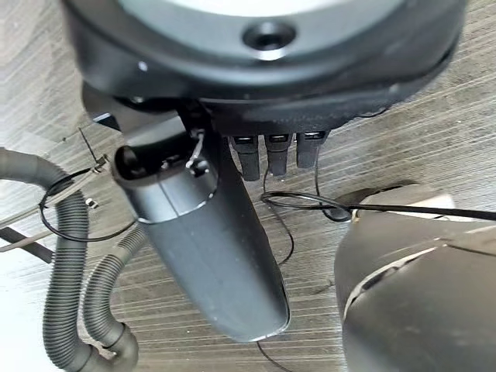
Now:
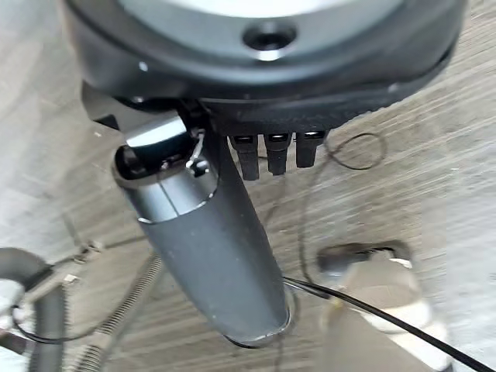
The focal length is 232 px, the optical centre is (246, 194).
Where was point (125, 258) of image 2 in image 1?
hidden
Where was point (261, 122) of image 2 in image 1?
on the gripper
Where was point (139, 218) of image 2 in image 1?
on the gripper
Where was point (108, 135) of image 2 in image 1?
hidden
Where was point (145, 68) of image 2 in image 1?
on the gripper
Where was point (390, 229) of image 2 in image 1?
[388, 180]
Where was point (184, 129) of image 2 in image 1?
on the gripper
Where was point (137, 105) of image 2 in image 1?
on the gripper
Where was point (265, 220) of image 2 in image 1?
hidden
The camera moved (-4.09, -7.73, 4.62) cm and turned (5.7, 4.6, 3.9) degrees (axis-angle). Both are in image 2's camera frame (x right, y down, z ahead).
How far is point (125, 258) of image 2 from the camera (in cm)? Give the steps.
Match in image 1: hidden, so can't triangulate
Depth ≈ 76.1 cm
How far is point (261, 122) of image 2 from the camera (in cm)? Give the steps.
Match in image 1: it moves with the camera, so can't triangulate
Depth ≈ 7.0 cm
